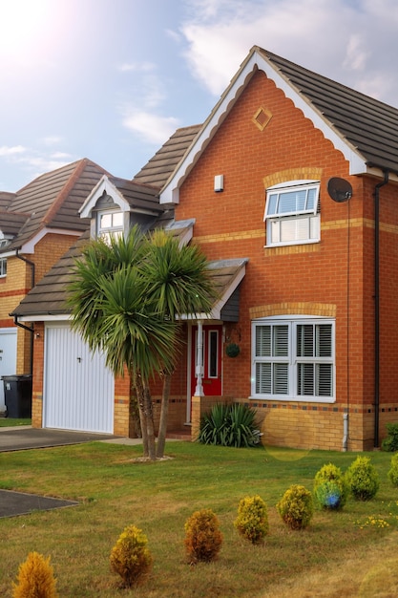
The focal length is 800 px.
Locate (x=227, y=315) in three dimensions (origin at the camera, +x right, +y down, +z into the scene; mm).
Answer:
(622, 363, 17438)

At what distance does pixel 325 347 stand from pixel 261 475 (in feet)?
16.0

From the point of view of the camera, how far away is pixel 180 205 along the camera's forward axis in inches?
760

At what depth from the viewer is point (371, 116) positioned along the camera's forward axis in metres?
18.9

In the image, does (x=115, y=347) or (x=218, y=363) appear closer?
(x=115, y=347)

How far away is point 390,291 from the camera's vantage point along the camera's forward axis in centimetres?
1656

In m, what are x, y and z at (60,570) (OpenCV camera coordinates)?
(-1.22, 2.40, 7.09)

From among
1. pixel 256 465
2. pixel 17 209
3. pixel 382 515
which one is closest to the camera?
pixel 382 515

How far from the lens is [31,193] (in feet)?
102

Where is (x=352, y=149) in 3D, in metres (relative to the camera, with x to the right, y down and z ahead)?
(3.03, -2.95, 15.84)

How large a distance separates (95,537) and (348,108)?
1289cm

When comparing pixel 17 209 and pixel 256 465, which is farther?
pixel 17 209

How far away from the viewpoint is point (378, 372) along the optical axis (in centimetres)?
1590

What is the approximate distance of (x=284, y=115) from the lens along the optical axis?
17.4 metres

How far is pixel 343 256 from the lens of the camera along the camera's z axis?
16.1 meters

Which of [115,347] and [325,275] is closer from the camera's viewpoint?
[115,347]

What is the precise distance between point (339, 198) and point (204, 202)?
3884mm

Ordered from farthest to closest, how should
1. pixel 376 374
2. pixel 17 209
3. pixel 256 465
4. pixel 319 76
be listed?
pixel 17 209 > pixel 319 76 > pixel 376 374 > pixel 256 465

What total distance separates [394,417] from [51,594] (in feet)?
37.9

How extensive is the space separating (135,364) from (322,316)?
4501mm

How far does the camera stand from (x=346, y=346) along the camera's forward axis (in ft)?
52.0

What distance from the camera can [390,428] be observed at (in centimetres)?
1552

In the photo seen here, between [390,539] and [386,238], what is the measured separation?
30.5ft
